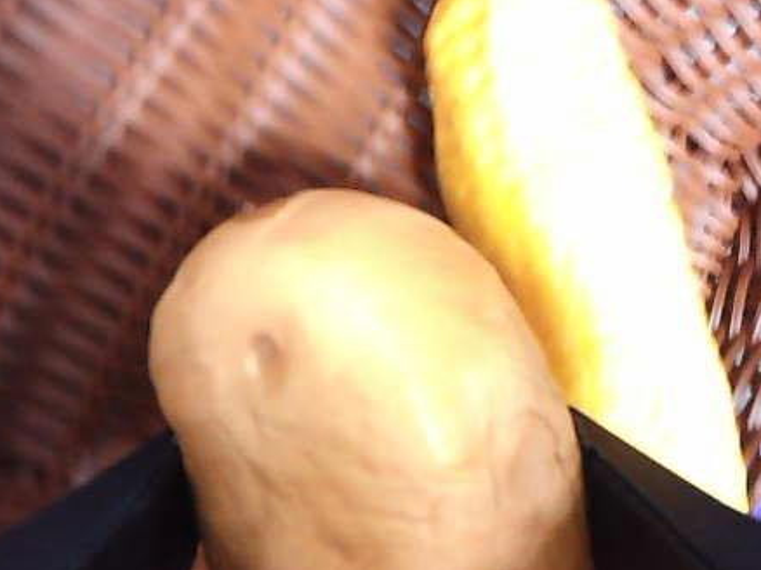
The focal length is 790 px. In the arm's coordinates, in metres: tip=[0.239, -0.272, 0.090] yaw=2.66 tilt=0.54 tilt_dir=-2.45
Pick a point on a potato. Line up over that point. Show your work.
Potato: pixel (381, 433)
Where the gripper would land: (384, 435)
Gap right in the image ≈ -0.010 m
Gap up in the image ≈ 0.002 m
Image right, in the arm's axes = (cos(yaw), sin(yaw)) = (cos(2.66), sin(2.66)) = (-0.886, 0.463)
Image up, in the arm's axes = (-sin(yaw), cos(yaw)) = (-0.463, -0.886)
Move = gap right × image right + gap up × image up = -0.010 × (-0.886, 0.463) + 0.002 × (-0.463, -0.886) = (0.008, -0.006) m
New position = tip + move = (0.239, -0.272) + (0.008, -0.006) = (0.247, -0.278) m
Length of the move = √(0.008² + (-0.006)²) = 0.010 m
Lined up already (within 0.02 m)? 0.010 < 0.02, so yes
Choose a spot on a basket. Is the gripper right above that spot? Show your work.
Basket: pixel (44, 119)
Where the gripper would land: (384, 435)
Gap right in the image ≈ -0.060 m
Gap up in the image ≈ 0.058 m
Image right, in the arm's axes = (cos(yaw), sin(yaw)) = (cos(2.66), sin(2.66)) = (-0.886, 0.463)
Image up, in the arm's axes = (-sin(yaw), cos(yaw)) = (-0.463, -0.886)
Move = gap right × image right + gap up × image up = -0.060 × (-0.886, 0.463) + 0.058 × (-0.463, -0.886) = (0.026, -0.079) m
New position = tip + move = (0.239, -0.272) + (0.026, -0.079) = (0.265, -0.351) m
Length of the move = √(0.026² + (-0.079)²) = 0.083 m
Lined up (within 0.02 m)? 0.083 ≥ 0.02, so no
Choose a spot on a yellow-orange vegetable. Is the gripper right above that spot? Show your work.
Yellow-orange vegetable: pixel (581, 205)
Where the gripper would land: (384, 435)
Gap right in the image ≈ 0.036 m
Gap up in the image ≈ 0.040 m
Image right, in the arm's axes = (cos(yaw), sin(yaw)) = (cos(2.66), sin(2.66)) = (-0.886, 0.463)
Image up, in the arm's axes = (-sin(yaw), cos(yaw)) = (-0.463, -0.886)
Move = gap right × image right + gap up × image up = 0.036 × (-0.886, 0.463) + 0.040 × (-0.463, -0.886) = (-0.050, -0.019) m
New position = tip + move = (0.239, -0.272) + (-0.050, -0.019) = (0.189, -0.291) m
Length of the move = √((-0.050)² + (-0.019)²) = 0.053 m
Lined up (within 0.02 m)? 0.053 ≥ 0.02, so no
